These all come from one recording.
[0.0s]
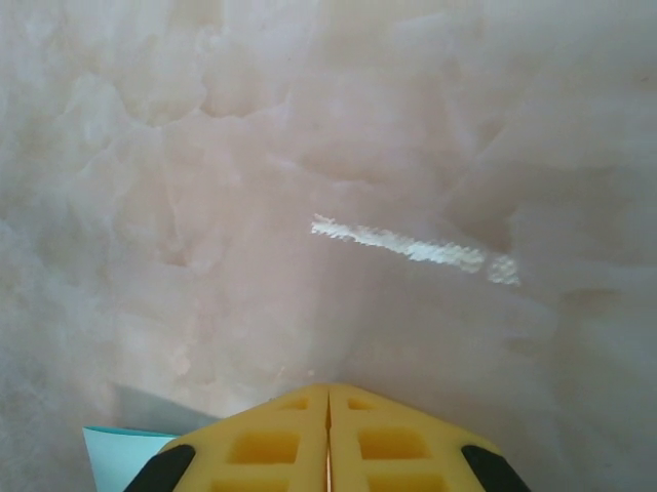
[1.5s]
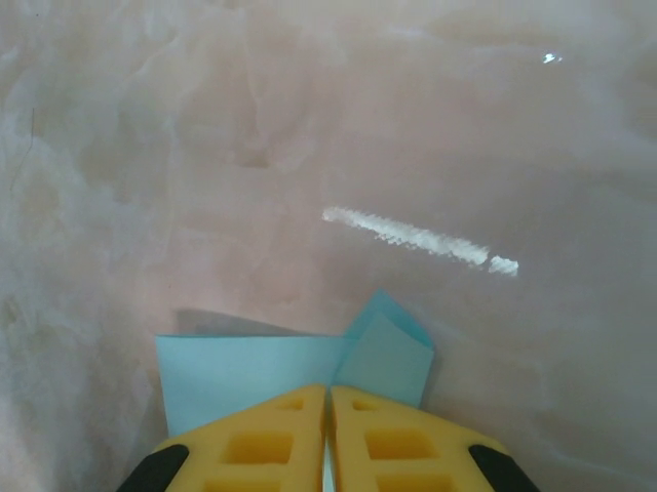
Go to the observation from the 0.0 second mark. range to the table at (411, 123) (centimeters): 8.3
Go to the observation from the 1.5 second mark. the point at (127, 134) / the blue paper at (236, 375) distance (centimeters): 8.4
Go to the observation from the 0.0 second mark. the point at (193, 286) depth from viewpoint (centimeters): 11.6
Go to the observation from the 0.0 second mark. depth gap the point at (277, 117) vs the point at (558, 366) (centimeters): 2.7
